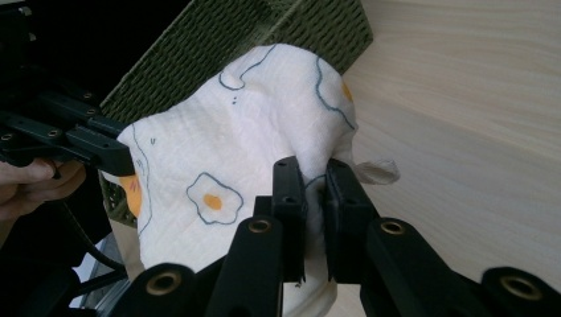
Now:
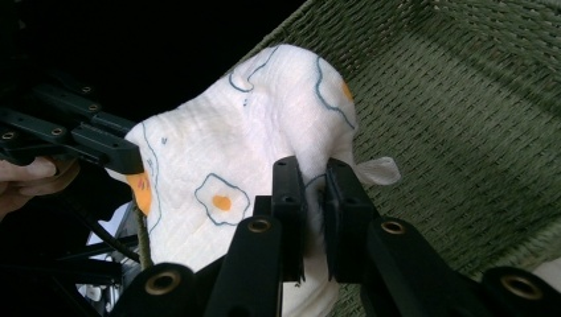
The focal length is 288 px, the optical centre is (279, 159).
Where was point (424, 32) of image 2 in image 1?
[266, 21]
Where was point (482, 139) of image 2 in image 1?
hidden
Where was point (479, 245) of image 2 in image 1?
hidden
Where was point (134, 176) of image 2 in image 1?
moved
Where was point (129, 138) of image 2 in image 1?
moved
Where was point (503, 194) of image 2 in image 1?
hidden
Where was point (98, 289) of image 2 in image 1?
out of view
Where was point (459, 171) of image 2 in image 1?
hidden
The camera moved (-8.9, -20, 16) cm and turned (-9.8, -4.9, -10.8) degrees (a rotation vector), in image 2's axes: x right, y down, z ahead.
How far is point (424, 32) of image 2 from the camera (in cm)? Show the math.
In image 1: (266, 21)
Lens distortion: small
With the camera's turn undone = (266, 21) rotated by (9.8, 4.9, 10.8) degrees = (324, -44)
Shift in x = 324 − 424 = -100 px
Pixels from centre = 324 − 279 = 45 px
Depth = (focal length × move right − pixels from centre × move ahead) ÷ shift = (288 × (-8.9) − 45 × 16) ÷ (-100) = (-2563.2 − 720) ÷ (-100) = -3283.2 ÷ (-100) = 32.8 cm
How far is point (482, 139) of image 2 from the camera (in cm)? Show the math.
In image 1: hidden, so can't triangulate
Estimated depth ≈ 25.4 cm
